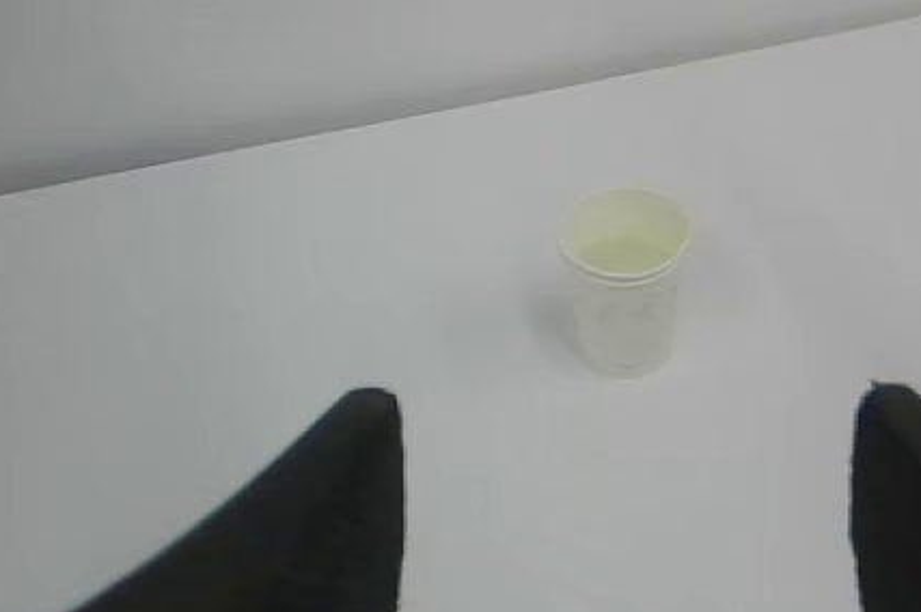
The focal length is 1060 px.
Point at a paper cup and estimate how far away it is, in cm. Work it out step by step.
Position in the image: (624, 238)
Opposite edges: (625, 190), (625, 376)
Size in pixels = 376 − 190 = 186 px
Actual size ≈ 10.4 cm
Distance from the camera = focal length × actual size / size in pixels = 1060 × 10.4 / 186 = 59.3 cm
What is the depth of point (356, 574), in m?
0.102
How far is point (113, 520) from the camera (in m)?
0.527
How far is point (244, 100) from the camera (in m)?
0.783
